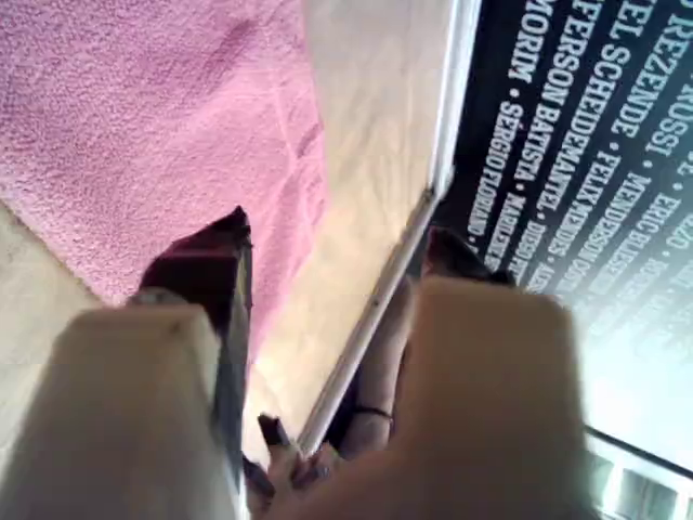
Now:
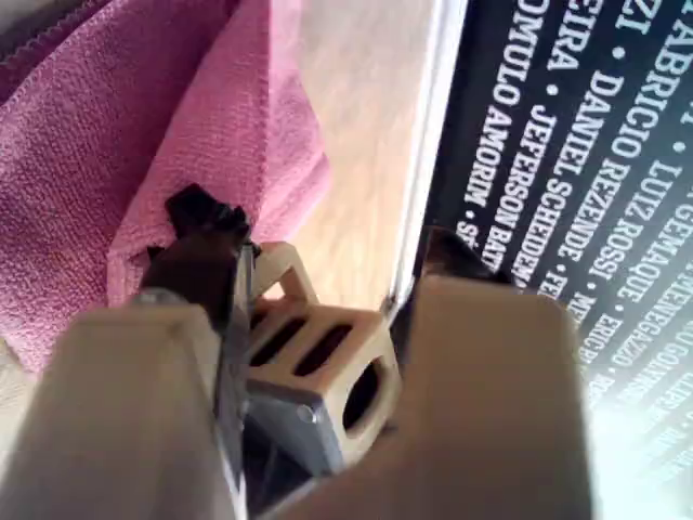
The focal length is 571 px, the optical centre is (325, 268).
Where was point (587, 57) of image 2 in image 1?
out of view
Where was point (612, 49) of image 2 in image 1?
out of view
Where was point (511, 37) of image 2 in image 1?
out of view
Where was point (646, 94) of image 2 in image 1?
out of view
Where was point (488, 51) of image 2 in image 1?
out of view
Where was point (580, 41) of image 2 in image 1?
out of view
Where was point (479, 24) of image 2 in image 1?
out of view
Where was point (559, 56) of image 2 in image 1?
out of view
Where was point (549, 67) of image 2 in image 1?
out of view
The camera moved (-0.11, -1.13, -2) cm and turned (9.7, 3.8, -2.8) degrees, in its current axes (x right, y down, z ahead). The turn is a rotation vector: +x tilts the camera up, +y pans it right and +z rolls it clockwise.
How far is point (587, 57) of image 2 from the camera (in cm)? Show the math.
In image 1: out of view, so can't triangulate
Estimated depth ~ 52.2 cm
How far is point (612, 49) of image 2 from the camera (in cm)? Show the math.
In image 1: out of view, so can't triangulate
Estimated depth ~ 50.5 cm
